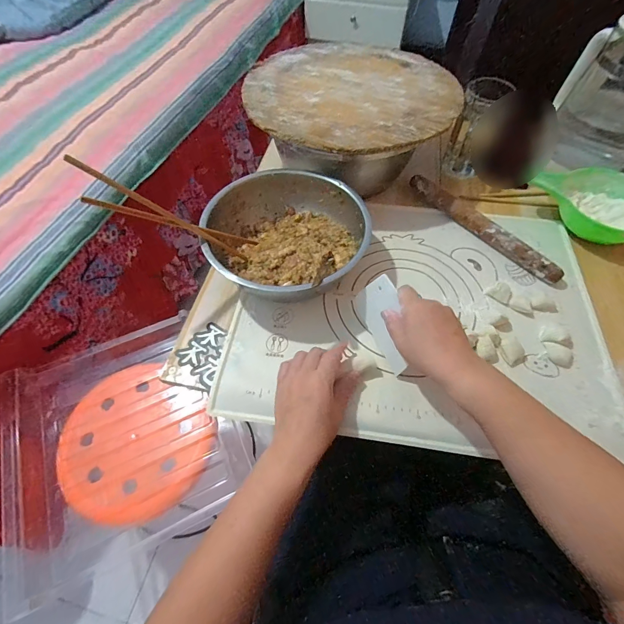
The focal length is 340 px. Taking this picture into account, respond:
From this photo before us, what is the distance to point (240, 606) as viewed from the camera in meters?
0.267

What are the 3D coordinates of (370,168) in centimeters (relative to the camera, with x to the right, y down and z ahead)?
(10.5, -25.8, 60.8)

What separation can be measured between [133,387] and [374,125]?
0.633 meters

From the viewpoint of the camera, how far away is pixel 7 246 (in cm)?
62.4

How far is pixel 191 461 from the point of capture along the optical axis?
593mm

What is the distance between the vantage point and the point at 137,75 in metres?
0.908

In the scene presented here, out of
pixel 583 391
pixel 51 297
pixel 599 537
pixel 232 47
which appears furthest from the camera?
pixel 232 47

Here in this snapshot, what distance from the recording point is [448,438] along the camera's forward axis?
38.8 cm

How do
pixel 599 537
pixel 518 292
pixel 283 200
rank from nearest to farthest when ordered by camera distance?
1. pixel 599 537
2. pixel 518 292
3. pixel 283 200

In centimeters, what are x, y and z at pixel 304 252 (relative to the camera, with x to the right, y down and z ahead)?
(-1.1, -8.6, 49.1)

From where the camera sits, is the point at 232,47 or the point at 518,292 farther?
the point at 232,47

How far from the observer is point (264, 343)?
1.494 ft

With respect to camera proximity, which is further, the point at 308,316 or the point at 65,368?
the point at 65,368

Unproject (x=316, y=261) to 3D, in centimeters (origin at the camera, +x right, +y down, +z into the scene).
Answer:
(0.6, -7.3, 48.7)

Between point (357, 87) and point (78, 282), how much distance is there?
25.48 inches

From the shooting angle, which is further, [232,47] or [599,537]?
[232,47]

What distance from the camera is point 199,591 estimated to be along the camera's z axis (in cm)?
27.2

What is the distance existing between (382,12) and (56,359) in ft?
5.652

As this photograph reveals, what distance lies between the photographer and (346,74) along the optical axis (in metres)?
0.591

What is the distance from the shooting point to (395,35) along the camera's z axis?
57.19 inches

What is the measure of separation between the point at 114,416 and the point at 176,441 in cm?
13.1

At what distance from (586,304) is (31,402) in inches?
36.69

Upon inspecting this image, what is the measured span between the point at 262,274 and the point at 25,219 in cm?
53.5
